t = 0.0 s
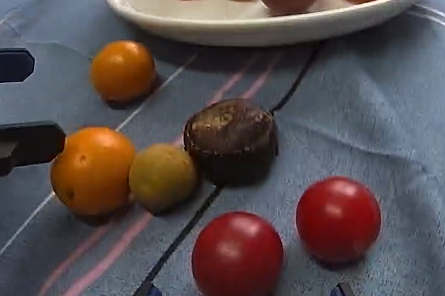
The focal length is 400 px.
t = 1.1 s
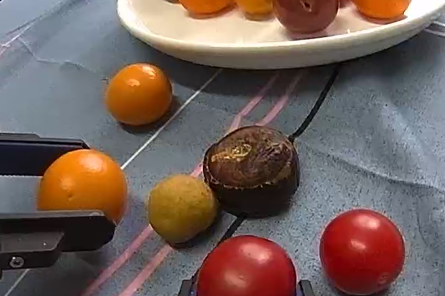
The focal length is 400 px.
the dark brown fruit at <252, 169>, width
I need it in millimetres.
39
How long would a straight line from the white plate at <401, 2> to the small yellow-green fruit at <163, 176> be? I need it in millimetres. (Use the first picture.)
160
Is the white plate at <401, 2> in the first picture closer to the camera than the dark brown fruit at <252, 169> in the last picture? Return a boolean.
false
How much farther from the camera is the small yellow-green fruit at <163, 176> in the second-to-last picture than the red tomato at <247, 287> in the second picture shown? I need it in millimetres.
48
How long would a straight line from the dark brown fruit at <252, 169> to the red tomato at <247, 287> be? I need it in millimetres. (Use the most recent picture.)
62
